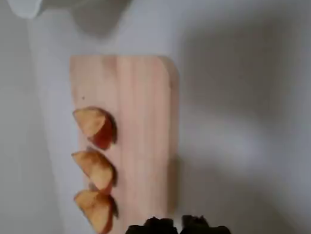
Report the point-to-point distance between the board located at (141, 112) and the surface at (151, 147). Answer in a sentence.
Measured point to point, the board located at (141, 112) and the surface at (151, 147) are 3.0 cm apart.
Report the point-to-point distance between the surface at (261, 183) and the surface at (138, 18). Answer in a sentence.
Measured point to point, the surface at (261, 183) and the surface at (138, 18) are 13.5 cm apart.
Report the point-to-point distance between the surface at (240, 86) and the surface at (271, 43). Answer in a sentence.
Measured point to point, the surface at (240, 86) and the surface at (271, 43) are 2.3 cm apart.
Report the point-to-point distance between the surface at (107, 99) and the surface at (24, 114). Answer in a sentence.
Measured point to point, the surface at (107, 99) and the surface at (24, 114) are 35.6 cm apart.
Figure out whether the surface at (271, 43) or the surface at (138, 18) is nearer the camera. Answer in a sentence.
The surface at (138, 18) and the surface at (271, 43) differ in depth, and the closer of them is the surface at (271, 43).
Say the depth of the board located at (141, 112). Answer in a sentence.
From where the picture was taken, the board located at (141, 112) is about 17.3 cm away.
